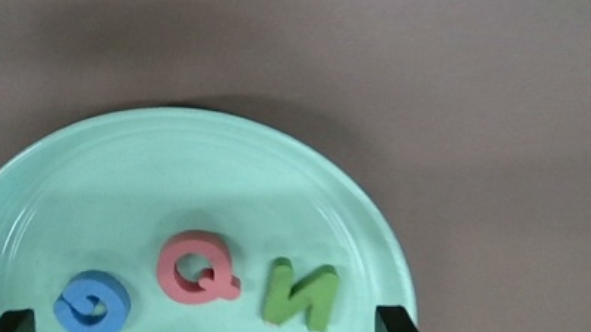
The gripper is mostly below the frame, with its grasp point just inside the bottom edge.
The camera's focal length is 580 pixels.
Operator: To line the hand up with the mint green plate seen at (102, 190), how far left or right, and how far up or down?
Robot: Left: 4.8 cm, up: 1.5 cm.
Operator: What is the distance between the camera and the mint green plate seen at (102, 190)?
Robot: ~24.4 cm.
